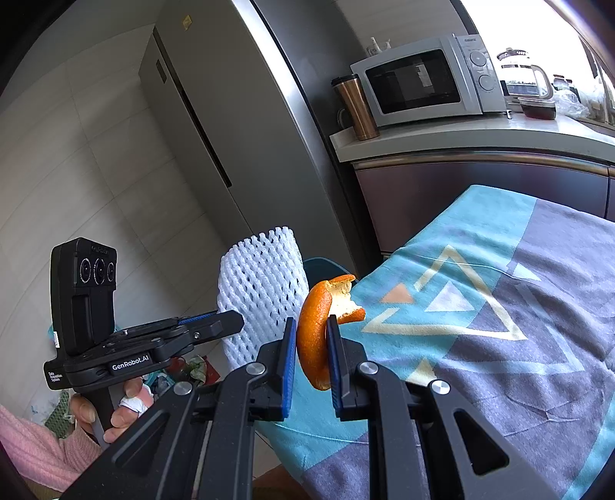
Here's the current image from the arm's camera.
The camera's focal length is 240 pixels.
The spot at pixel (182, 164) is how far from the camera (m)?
Approx. 1.08 m.
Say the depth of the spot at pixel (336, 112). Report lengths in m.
Approx. 0.62 m.
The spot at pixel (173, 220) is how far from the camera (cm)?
Approx. 118 cm.
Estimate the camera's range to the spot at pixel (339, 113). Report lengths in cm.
Approx. 62 cm.
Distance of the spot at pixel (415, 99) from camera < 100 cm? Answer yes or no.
Yes.
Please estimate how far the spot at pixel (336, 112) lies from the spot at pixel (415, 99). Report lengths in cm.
Approx. 25 cm.
